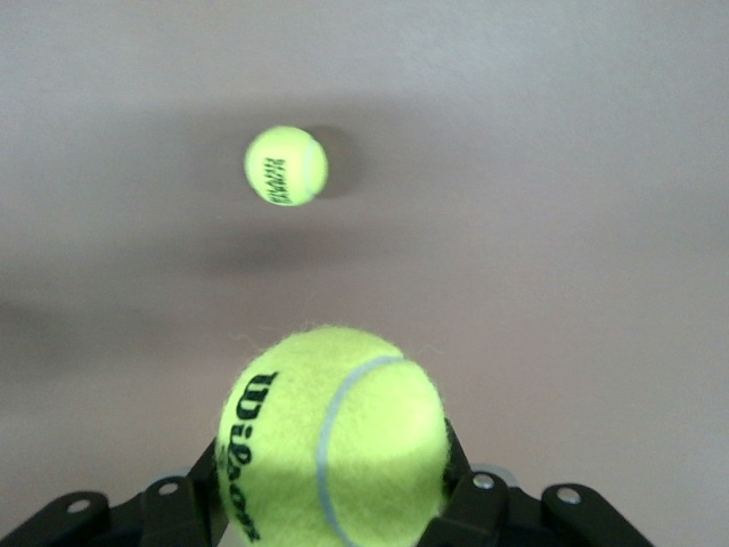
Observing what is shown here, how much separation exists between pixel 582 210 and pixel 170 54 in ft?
1.34

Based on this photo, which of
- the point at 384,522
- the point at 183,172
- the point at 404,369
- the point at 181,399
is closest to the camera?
the point at 384,522

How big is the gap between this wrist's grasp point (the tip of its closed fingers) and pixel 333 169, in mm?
305

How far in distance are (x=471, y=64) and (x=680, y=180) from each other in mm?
229

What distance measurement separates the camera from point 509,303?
1.552ft

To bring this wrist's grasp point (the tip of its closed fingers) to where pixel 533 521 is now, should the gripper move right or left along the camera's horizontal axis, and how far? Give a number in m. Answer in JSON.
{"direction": "right", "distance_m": 0.050}

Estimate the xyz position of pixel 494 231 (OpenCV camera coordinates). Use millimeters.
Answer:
(128, -43, 441)

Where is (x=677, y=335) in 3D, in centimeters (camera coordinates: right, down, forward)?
(34.1, 6.6, 48.1)

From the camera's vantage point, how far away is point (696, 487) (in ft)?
1.88

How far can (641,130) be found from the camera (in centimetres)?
39.6

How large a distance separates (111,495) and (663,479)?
0.75 meters

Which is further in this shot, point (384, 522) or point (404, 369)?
point (404, 369)

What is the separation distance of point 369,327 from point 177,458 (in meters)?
0.33

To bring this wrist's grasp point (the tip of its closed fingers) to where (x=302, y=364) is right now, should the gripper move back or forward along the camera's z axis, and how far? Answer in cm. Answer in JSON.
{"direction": "back", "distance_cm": 3.7}

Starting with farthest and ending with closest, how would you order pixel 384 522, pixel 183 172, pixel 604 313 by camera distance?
1. pixel 604 313
2. pixel 183 172
3. pixel 384 522

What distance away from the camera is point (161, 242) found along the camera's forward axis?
458mm

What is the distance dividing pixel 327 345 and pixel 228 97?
340 millimetres

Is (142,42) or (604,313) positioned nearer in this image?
(142,42)

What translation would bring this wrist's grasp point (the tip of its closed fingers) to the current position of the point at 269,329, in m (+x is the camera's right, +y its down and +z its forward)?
(-0.099, 0.002, 0.333)

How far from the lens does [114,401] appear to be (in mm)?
548

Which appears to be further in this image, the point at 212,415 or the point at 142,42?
the point at 212,415

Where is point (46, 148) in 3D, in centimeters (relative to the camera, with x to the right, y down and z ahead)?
(-31.0, -12.2, 42.2)

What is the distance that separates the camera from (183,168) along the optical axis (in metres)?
0.43

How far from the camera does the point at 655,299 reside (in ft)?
1.52

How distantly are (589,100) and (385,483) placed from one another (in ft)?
1.29

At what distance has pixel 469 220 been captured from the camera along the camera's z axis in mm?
437

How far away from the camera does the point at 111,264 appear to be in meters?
0.47
